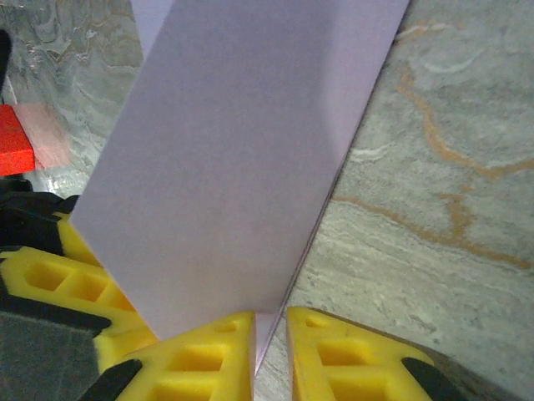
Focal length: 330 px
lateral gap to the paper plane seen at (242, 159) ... 0.7 cm to the left.
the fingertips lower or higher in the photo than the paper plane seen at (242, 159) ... Lower.
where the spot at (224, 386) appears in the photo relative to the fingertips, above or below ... Below.
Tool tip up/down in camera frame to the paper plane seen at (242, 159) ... Up.
